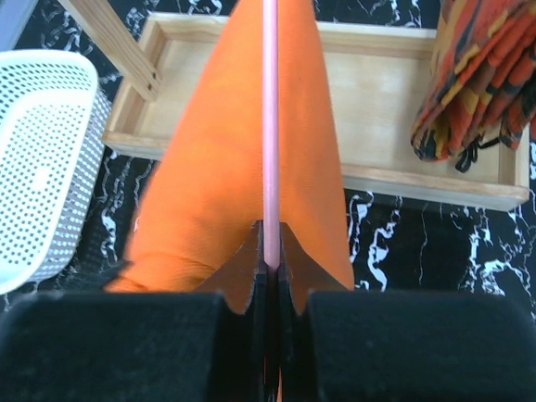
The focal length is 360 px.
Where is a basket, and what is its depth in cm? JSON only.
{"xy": [43, 109], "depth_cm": 61.5}
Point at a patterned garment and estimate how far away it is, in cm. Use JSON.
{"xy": [500, 61], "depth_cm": 23.6}
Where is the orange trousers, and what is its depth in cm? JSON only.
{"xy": [201, 205], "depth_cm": 14.1}
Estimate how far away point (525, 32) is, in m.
0.218
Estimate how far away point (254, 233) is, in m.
0.125
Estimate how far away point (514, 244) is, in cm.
44.6
